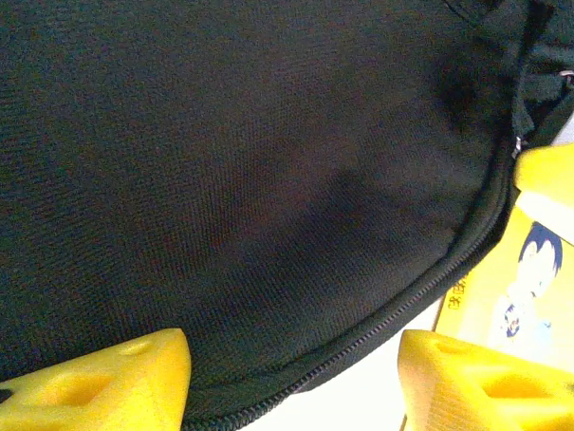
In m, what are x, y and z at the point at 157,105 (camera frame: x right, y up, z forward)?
(-0.037, 0.031, 0.105)

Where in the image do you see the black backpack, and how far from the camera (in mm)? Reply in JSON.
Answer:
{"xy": [218, 173], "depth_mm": 115}

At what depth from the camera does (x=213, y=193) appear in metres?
0.11

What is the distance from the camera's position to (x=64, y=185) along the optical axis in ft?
0.31

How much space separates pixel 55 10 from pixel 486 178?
177 millimetres

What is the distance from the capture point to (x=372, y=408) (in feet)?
0.57

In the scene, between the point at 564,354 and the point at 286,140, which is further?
the point at 564,354

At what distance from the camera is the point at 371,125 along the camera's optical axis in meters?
0.15

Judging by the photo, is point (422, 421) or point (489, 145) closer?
point (422, 421)

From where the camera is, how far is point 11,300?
0.288 feet

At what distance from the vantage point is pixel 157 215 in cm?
10.5

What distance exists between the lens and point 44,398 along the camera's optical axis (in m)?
0.07

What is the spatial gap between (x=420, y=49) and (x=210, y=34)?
0.10 metres

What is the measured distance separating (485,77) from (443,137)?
0.05m

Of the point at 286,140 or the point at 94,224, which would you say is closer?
the point at 94,224

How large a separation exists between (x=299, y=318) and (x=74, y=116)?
0.281 ft

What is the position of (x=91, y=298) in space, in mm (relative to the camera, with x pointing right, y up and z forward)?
(-51, -21, 96)

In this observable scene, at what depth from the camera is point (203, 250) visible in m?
0.11
